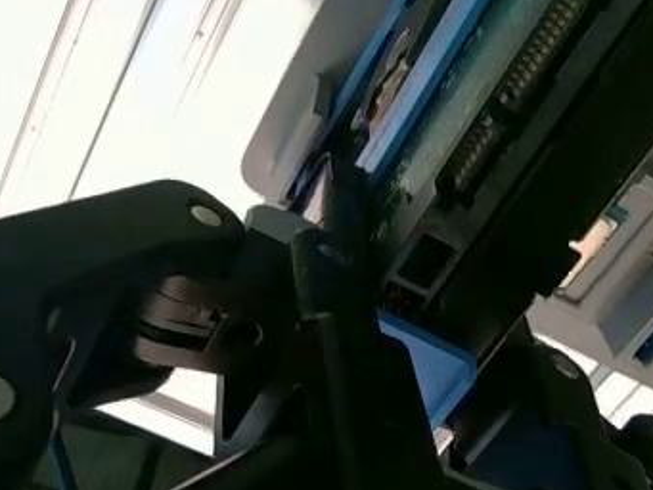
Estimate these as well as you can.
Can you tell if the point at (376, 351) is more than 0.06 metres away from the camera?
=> yes
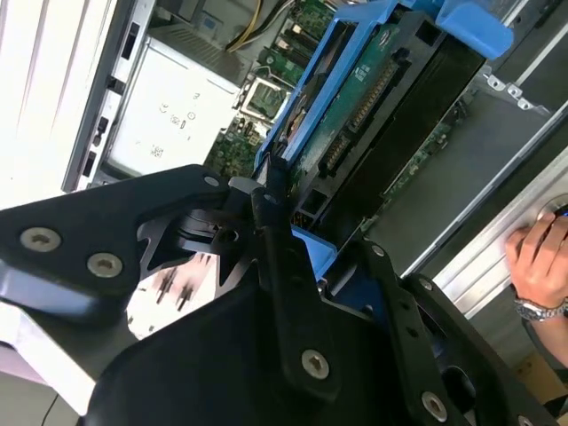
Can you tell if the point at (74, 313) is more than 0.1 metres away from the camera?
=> no
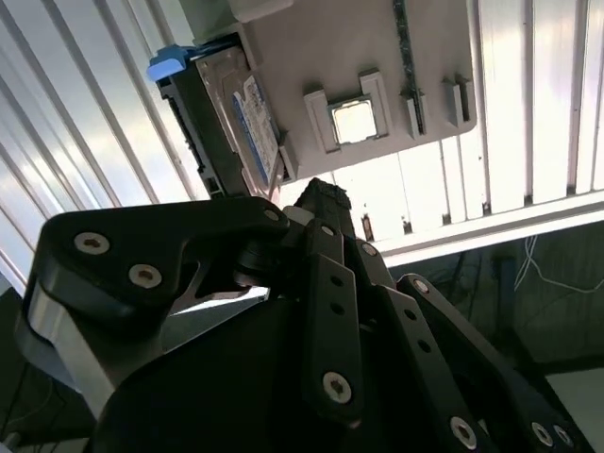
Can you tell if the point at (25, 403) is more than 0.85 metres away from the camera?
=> yes
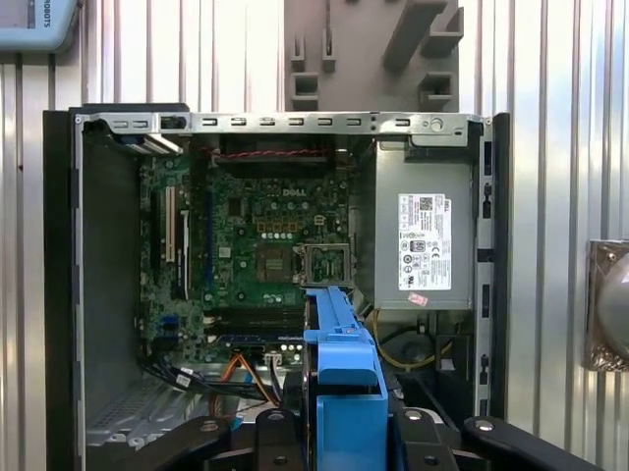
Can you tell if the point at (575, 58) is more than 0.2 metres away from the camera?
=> yes
